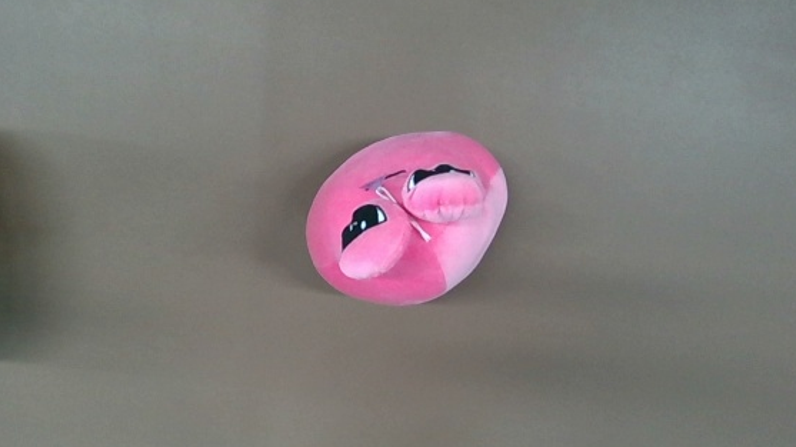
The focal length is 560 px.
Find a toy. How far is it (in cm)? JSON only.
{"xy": [403, 222], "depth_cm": 38.7}
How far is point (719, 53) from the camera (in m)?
0.523
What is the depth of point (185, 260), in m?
0.589
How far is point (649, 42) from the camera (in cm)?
52.0
